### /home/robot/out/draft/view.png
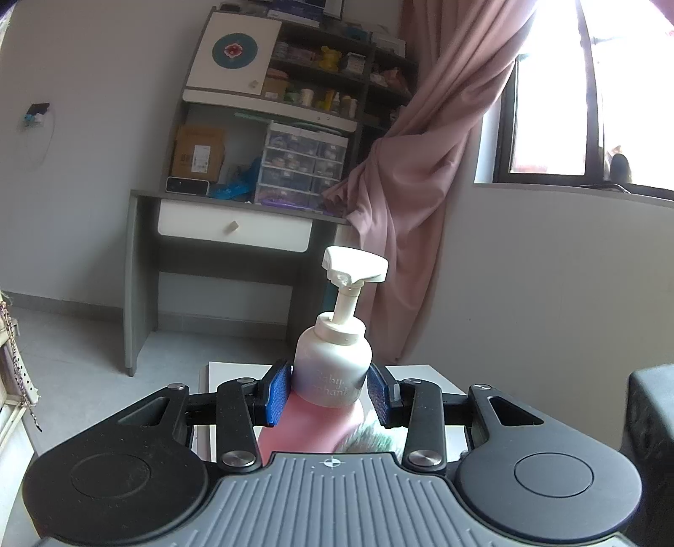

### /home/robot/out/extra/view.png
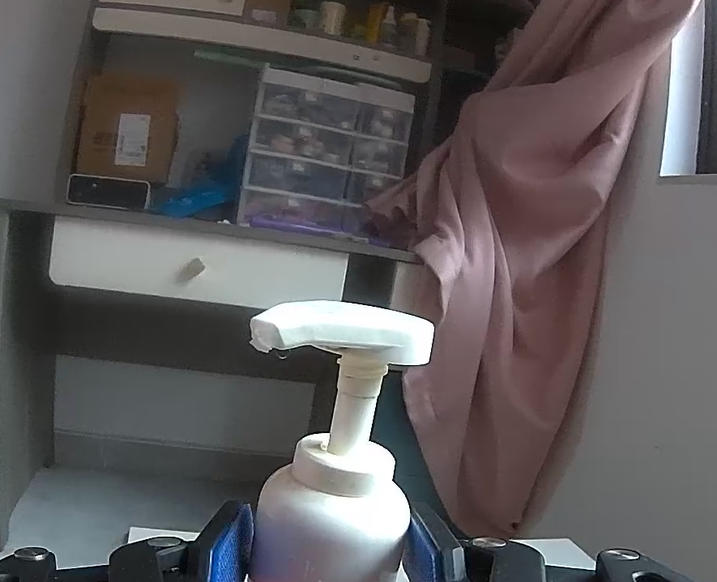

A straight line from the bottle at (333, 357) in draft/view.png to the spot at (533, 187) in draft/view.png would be thirty-nine inches long.
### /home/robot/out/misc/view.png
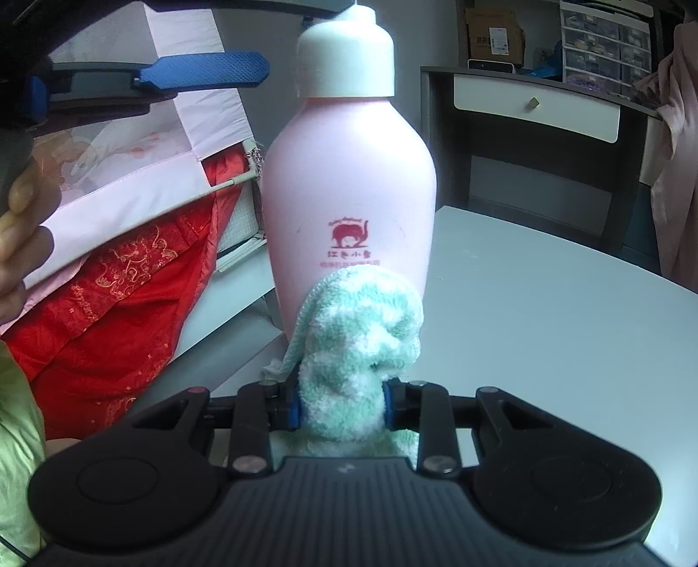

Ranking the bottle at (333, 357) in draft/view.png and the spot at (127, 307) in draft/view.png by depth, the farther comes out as the spot at (127, 307) in draft/view.png.
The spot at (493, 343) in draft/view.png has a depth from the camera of thirty-seven inches.
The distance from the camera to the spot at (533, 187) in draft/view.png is thirty-two inches.
